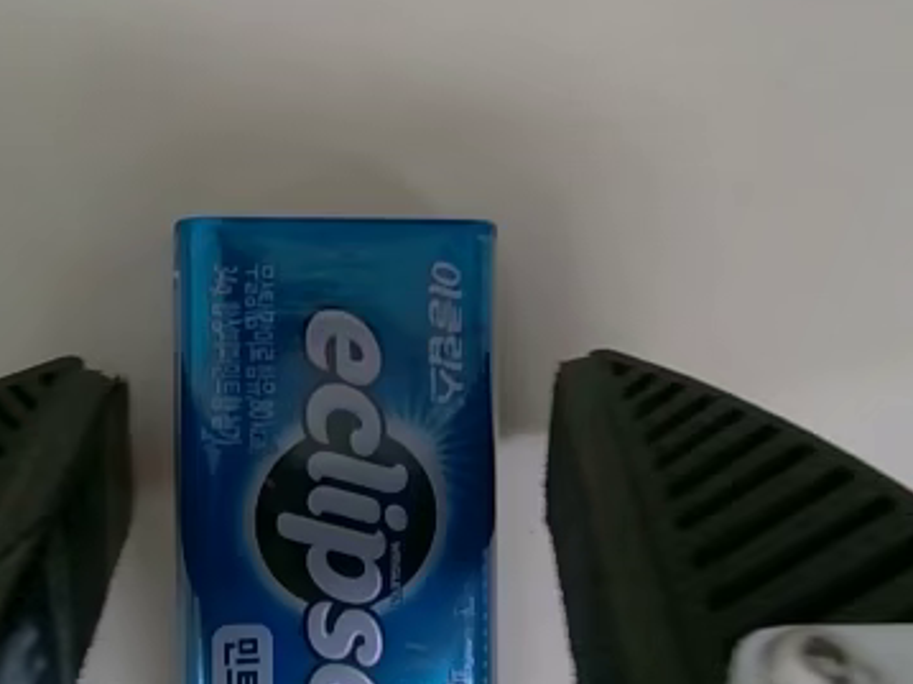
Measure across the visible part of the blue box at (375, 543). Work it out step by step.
Physical span ≈ 3.8 cm
Edge pixels: (180, 545), (491, 543)
Apparent span = √((491 - 180)² + (545 - 543)²) = 311 px
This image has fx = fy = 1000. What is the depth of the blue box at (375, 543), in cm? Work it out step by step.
Depth = focal length · physical span / apparent span = 1000 · 3.8 / 311 = 12.2 cm
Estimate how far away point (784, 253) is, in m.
0.15
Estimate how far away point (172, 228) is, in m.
0.13
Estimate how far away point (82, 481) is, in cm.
10.6
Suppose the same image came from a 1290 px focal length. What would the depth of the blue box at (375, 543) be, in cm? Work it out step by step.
Depth = focal length · physical span / apparent span = 1290 · 3.8 / 311 = 15.8 cm
